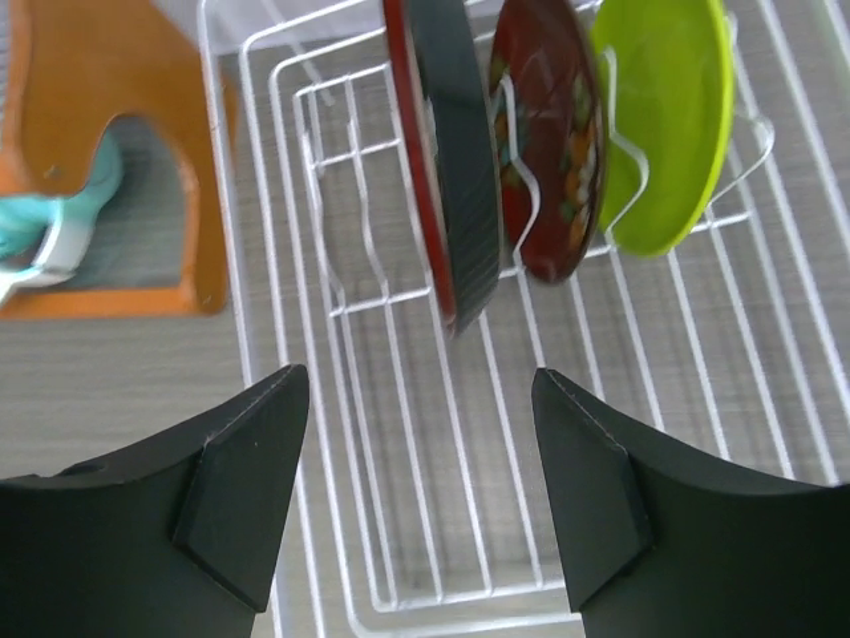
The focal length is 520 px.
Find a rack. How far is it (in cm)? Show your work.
Pixel: (423, 464)
Edge pixels: (275, 341), (822, 268)
Span in pixels = √((822 − 275)² + (341 − 268)²) = 552 px
True span ≈ 36.4 cm
Distance from the camera = focal length × true span / span in pixels = 520 × 36.4 / 552 = 34.3 cm
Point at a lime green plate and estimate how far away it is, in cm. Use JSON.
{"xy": [671, 45], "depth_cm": 25.9}
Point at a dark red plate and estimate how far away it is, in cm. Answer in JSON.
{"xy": [574, 158], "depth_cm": 25.5}
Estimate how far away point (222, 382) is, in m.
0.39
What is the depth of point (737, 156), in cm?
33.7
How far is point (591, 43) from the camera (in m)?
0.23
